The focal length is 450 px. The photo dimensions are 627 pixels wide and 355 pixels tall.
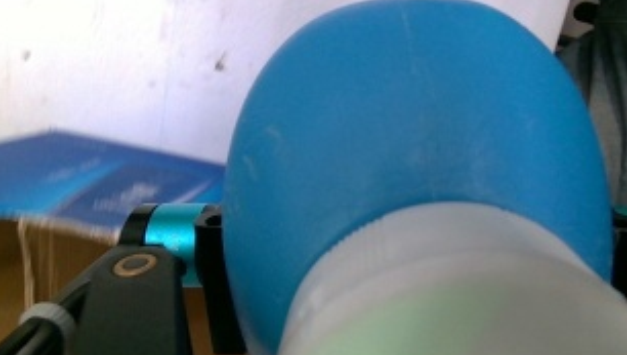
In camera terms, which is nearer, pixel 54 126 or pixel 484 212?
pixel 484 212

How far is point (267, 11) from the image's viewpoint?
1.162ft

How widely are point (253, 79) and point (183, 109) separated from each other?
65 millimetres

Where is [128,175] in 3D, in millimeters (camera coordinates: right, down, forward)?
(-127, -1, 323)

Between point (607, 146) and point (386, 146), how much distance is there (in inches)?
18.80

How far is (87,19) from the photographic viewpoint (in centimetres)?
37.2

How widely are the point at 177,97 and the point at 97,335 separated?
0.332 m

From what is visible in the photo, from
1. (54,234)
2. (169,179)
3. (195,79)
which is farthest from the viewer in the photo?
(195,79)

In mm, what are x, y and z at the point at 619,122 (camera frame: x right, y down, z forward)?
(331, -60, 445)

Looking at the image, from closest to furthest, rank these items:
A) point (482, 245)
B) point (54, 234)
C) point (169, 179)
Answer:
point (482, 245) → point (54, 234) → point (169, 179)

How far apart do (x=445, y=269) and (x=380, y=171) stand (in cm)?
2.5

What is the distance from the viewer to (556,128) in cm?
8.2

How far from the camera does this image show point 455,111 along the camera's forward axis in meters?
0.079

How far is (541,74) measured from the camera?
0.278 feet

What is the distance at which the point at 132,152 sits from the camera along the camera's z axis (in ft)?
1.227

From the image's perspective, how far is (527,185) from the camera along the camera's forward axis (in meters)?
0.077

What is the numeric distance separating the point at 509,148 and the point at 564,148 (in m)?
0.013

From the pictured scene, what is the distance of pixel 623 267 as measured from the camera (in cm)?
9.2

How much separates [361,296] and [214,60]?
1.113 ft

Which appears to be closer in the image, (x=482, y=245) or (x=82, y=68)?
(x=482, y=245)

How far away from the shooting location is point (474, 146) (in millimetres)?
78

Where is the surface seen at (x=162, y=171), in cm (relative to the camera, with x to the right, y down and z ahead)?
(-11.1, -0.5, 34.5)

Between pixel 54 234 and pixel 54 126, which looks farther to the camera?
pixel 54 126
